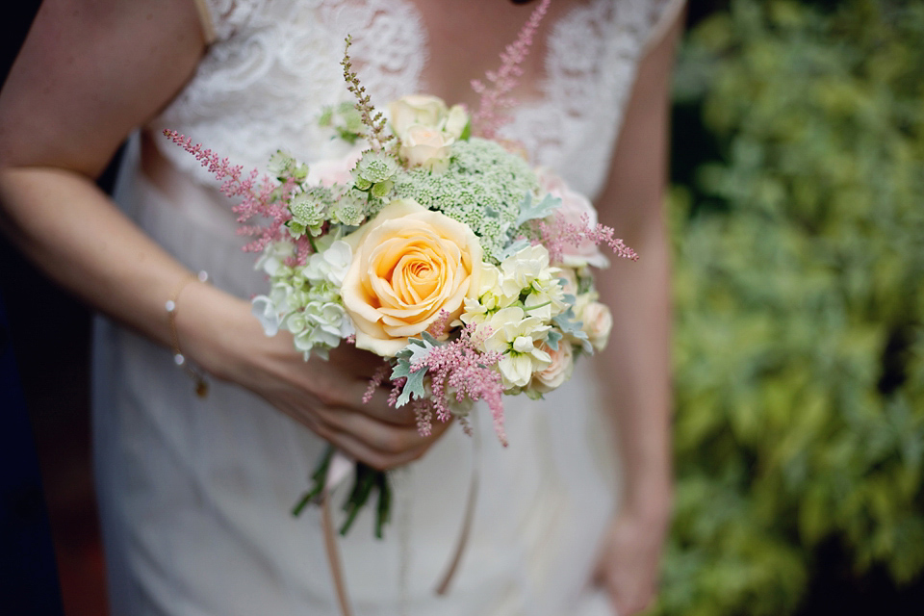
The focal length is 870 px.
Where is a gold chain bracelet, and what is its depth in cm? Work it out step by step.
Location: (176, 338)
Opposite edges: (183, 278), (196, 395)
Size in pixels = sqrt((196 - 183)**2 + (395 - 278)**2) = 118 px
Physical size ~ 6.9 cm
Distance from the camera = focal length * physical size / size in pixels = 870 * 6.9 / 118 = 50.9 cm
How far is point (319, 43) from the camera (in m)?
0.492
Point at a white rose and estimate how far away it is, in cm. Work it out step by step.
Location: (573, 217)
Opposite edges: (548, 168), (595, 267)
Size in pixels = sqrt((595 - 548)**2 + (267 - 168)**2) = 110 px
Physical size ~ 5.4 cm
Distance from the camera = focal length * physical size / size in pixels = 870 * 5.4 / 110 = 42.7 cm
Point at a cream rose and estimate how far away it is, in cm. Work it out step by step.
Location: (408, 274)
Opposite edges: (356, 344), (450, 218)
Size in pixels = sqrt((450 - 356)**2 + (344 - 218)**2) = 157 px
Physical size ~ 6.7 cm
Distance from the camera = focal length * physical size / size in pixels = 870 * 6.7 / 157 = 37.1 cm
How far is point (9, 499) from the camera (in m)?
0.418
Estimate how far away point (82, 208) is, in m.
0.472
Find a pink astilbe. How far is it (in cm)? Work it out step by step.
Location: (250, 193)
Opposite edges: (166, 130), (308, 253)
Size in pixels = sqrt((308 - 166)**2 + (253 - 130)**2) = 188 px
Physical size ~ 8.5 cm
Distance from the camera = focal length * physical size / size in pixels = 870 * 8.5 / 188 = 39.3 cm
